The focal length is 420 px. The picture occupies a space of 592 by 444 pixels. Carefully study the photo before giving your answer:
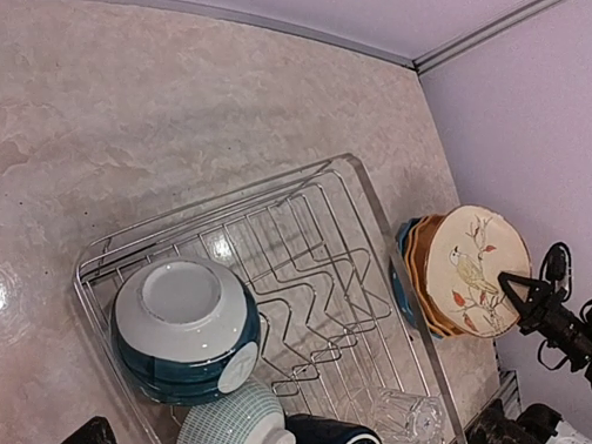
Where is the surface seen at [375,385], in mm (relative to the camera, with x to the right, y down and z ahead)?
(106, 217, 516)

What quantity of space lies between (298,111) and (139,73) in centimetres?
22.8

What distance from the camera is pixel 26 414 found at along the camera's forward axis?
260mm

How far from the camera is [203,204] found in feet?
1.392

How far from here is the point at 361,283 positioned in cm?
53.8

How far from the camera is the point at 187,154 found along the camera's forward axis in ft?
1.403

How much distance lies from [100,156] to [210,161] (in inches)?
4.87

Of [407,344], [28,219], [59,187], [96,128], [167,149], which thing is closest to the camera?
[28,219]

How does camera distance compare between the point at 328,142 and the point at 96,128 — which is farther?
the point at 328,142

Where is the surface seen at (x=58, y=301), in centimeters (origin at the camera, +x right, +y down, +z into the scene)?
(-20.0, 6.5, 30.5)

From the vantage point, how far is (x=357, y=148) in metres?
0.622

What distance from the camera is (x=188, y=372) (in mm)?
243

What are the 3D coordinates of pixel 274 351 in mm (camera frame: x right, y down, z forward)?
(-23, 140, 433)

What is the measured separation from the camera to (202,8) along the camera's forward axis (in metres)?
0.501

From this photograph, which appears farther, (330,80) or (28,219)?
(330,80)

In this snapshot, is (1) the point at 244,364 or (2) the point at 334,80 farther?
(2) the point at 334,80

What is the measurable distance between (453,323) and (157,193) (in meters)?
0.433

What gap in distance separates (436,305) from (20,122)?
546mm

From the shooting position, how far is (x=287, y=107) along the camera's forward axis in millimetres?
545

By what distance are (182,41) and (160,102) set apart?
99mm

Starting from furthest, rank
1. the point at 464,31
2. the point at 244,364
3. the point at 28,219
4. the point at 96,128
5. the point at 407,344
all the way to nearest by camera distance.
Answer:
the point at 464,31, the point at 407,344, the point at 96,128, the point at 28,219, the point at 244,364

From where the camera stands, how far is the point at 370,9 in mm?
644

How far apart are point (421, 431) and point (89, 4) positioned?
595 millimetres
